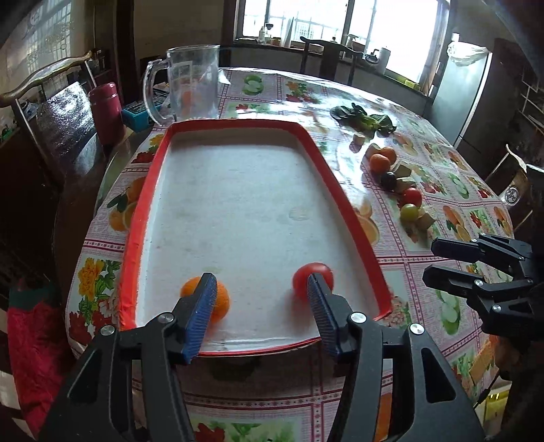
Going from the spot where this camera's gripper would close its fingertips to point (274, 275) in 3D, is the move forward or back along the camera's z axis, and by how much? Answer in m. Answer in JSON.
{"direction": "forward", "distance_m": 0.045}

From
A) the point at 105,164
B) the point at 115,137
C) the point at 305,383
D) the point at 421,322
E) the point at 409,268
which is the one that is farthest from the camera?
the point at 115,137

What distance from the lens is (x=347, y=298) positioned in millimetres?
167

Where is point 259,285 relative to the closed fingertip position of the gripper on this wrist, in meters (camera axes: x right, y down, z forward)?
(-0.002, 0.017, 0.038)

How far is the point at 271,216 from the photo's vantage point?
0.216m

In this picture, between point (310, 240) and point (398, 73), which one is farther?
point (398, 73)

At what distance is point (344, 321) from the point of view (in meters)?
0.075

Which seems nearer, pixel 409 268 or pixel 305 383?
pixel 305 383

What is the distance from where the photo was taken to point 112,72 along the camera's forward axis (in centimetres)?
87.4

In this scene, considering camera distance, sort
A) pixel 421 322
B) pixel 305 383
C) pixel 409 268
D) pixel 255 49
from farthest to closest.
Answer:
pixel 255 49, pixel 409 268, pixel 421 322, pixel 305 383

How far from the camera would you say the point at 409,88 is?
46.02 inches

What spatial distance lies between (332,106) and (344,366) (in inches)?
20.02

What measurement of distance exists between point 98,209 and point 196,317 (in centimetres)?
21.7

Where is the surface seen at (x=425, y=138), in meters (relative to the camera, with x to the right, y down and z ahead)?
(0.482, -0.249, 0.435)

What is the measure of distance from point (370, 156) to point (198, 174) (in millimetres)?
284

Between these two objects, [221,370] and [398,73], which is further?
[398,73]

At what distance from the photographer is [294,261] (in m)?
0.186

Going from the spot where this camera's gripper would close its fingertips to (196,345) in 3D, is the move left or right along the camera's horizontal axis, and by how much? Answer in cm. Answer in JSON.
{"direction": "left", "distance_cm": 2.7}

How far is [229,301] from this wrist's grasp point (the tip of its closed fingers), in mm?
45

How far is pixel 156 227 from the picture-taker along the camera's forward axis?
0.191m

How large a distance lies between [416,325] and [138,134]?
44.0 centimetres

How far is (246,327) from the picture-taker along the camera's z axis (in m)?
0.145

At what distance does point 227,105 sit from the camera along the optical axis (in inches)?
14.98

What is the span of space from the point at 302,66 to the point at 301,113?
1.187m

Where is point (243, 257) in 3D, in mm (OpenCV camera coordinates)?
(-16, 30, 184)

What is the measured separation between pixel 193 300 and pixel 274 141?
10.87 inches

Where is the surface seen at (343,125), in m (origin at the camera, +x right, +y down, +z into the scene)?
(0.177, -0.210, 0.393)
